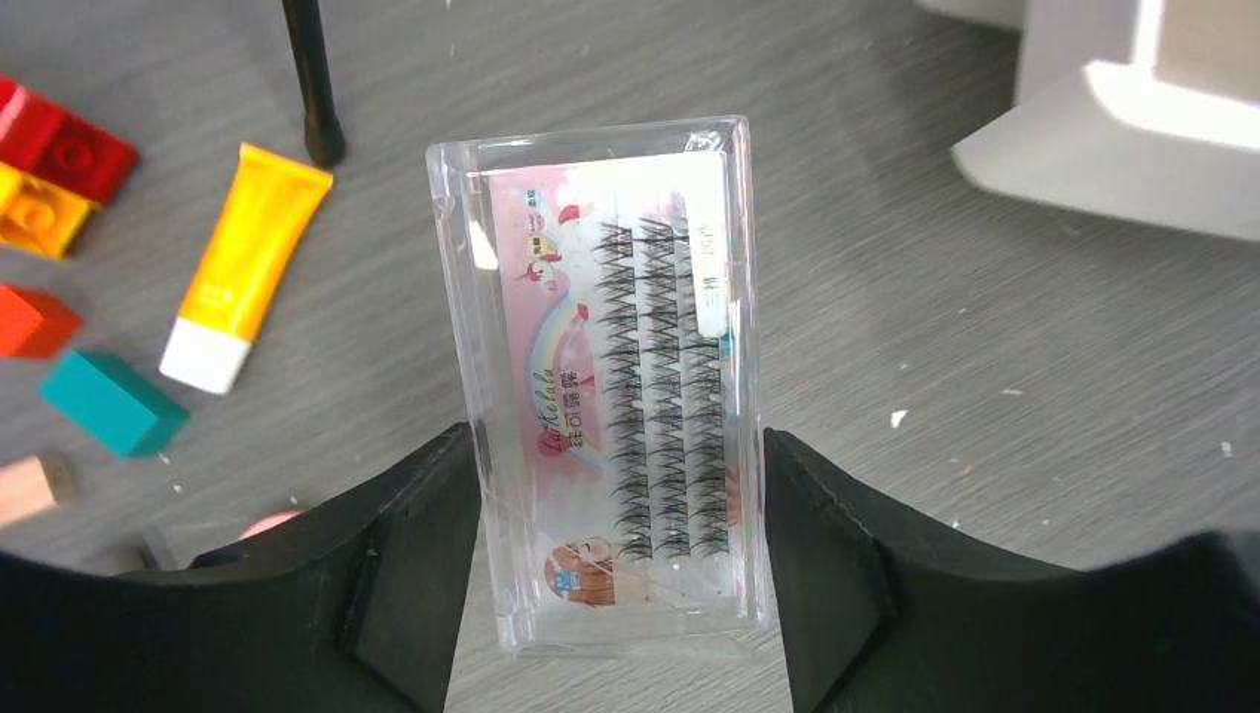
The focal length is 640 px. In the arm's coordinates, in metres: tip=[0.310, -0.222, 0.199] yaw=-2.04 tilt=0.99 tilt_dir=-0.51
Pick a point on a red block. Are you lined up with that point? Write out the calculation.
Red block: at (54, 144)
Going straight down, the gripper lands at: (619, 437)
Error right in the picture ~ -0.236 m
Error up in the picture ~ 0.123 m
Picture right, in the arm's axes = (cos(yaw), sin(yaw)) = (cos(-2.04), sin(-2.04)) = (-0.452, -0.892)
Picture up, in the arm's axes = (-sin(yaw), cos(yaw)) = (0.892, -0.452)
Move = error right * picture right + error up * picture up = -0.236 * (-0.452, -0.892) + 0.123 * (0.892, -0.452) = (0.216, 0.155) m
Goal = tip + move = (0.310, -0.222) + (0.216, 0.155) = (0.526, -0.067) m
Length of the move = sqrt(0.216**2 + 0.155**2) = 0.266 m
Lined up (within 0.02 m)? 0.266 >= 0.02, so no
